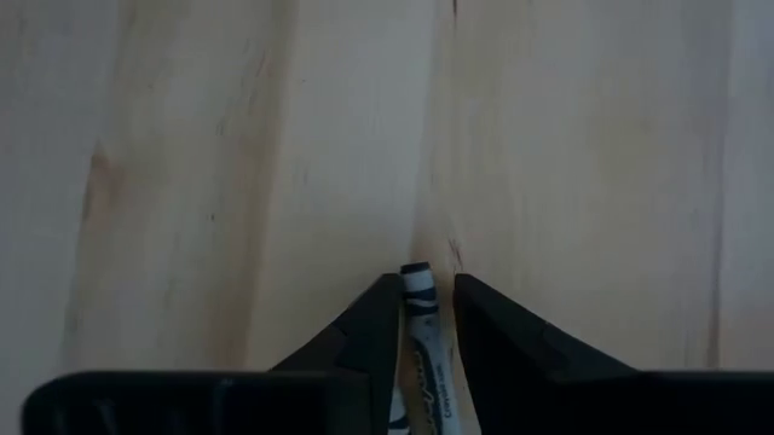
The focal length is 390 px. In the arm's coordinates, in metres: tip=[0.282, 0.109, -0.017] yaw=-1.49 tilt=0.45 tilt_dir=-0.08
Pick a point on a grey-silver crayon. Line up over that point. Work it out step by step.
Grey-silver crayon: at (421, 317)
Going straight down, the gripper lands at: (428, 286)
Error right in the picture: about -0.004 m
Error up in the picture: about -0.007 m
Picture right, in the arm's axes = (cos(yaw), sin(yaw)) = (cos(-1.49), sin(-1.49)) = (0.081, -0.997)
Picture up, in the arm's axes = (-sin(yaw), cos(yaw)) = (0.997, 0.081)
Move = error right * picture right + error up * picture up = -0.004 * (0.081, -0.997) + (-0.007) * (0.997, 0.081) = (-0.007, 0.003) m
Goal = tip + move = (0.282, 0.109) + (-0.007, 0.003) = (0.275, 0.112) m
Distance to move = sqrt((-0.007)^2 + 0.003^2) = 0.008 m
Lined up already (within 0.02 m)? 0.008 < 0.02, so yes
